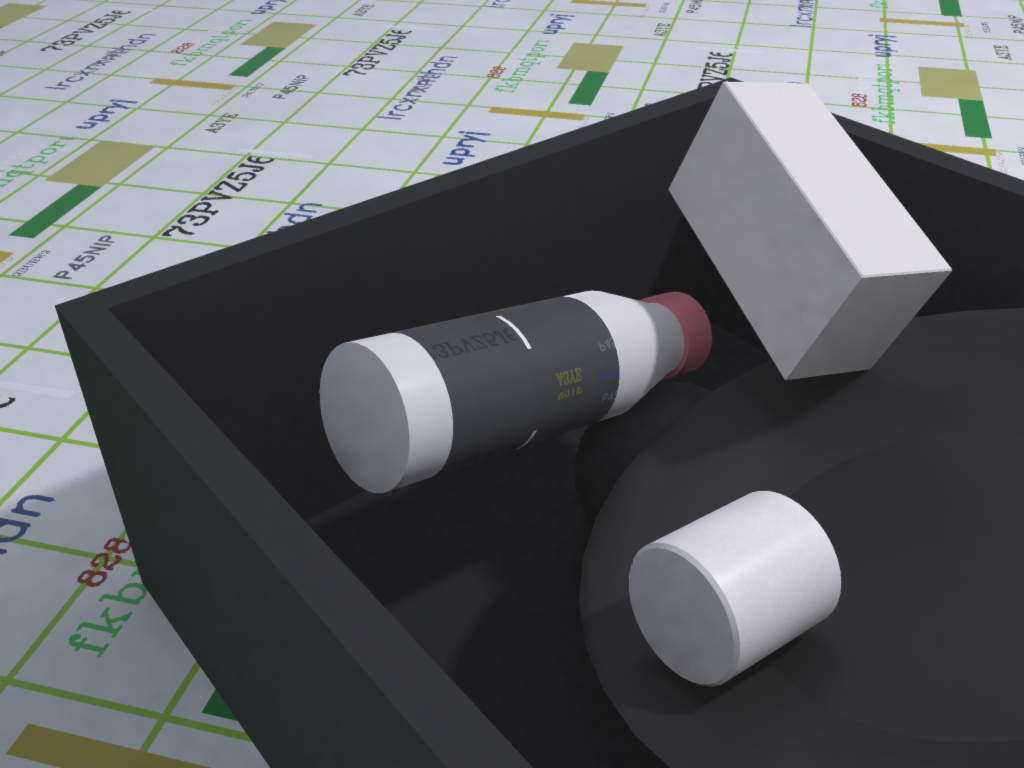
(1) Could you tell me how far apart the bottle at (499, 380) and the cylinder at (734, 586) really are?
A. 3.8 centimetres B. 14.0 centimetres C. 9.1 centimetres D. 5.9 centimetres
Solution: C
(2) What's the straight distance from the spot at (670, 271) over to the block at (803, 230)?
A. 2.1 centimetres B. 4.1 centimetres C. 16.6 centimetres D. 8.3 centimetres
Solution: C
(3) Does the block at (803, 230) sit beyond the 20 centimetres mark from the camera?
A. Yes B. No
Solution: A
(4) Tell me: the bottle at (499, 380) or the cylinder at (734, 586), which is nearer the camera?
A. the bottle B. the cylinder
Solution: B
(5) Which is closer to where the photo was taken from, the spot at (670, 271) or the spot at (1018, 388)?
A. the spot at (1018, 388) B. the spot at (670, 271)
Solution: A
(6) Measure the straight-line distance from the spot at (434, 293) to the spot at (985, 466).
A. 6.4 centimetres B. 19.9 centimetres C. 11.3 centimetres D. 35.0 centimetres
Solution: B
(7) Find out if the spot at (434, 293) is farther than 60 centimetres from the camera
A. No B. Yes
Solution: A
